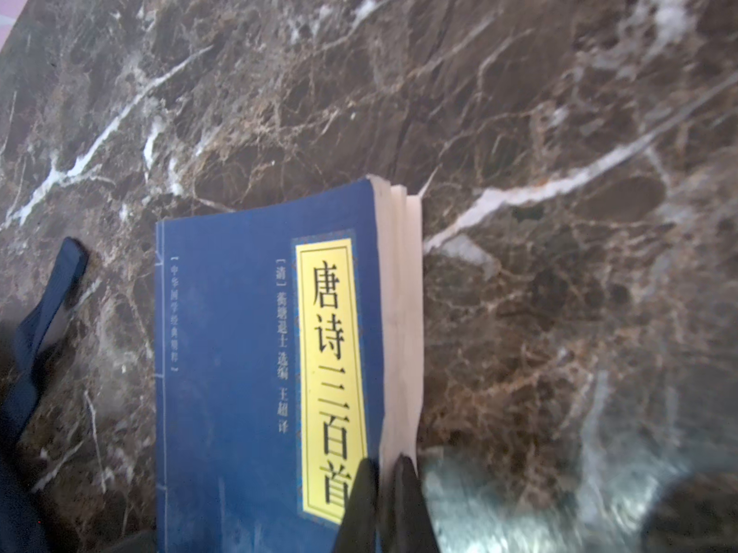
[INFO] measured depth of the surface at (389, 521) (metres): 0.082
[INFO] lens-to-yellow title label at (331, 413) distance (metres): 0.105
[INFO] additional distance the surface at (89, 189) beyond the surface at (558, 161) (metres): 0.101
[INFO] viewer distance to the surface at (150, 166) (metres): 0.171
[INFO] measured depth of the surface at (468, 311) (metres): 0.103
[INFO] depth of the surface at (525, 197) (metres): 0.096
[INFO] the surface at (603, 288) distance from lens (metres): 0.088
